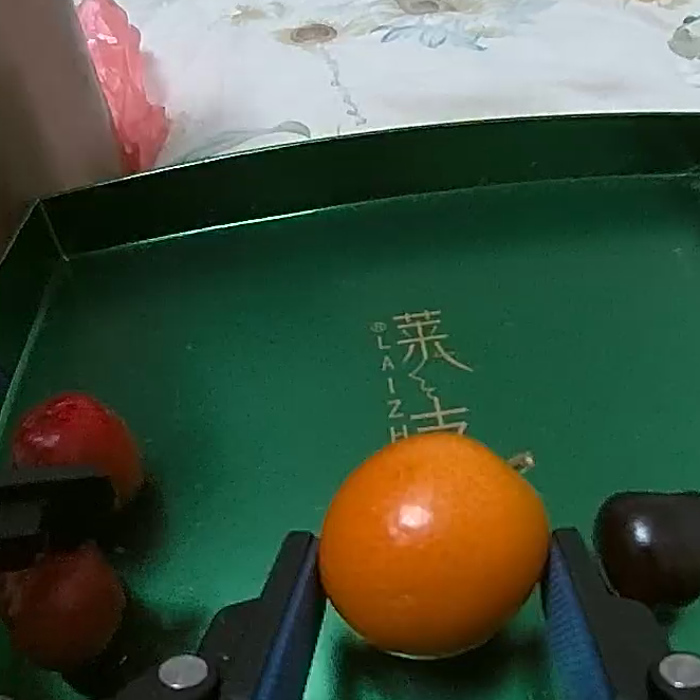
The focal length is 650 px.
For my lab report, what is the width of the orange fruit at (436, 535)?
3.6 centimetres.

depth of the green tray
21.1 centimetres.

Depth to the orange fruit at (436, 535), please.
10.0 centimetres.

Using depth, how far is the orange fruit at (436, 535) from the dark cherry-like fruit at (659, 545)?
5.3 centimetres.

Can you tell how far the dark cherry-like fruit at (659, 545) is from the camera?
12.4 centimetres.

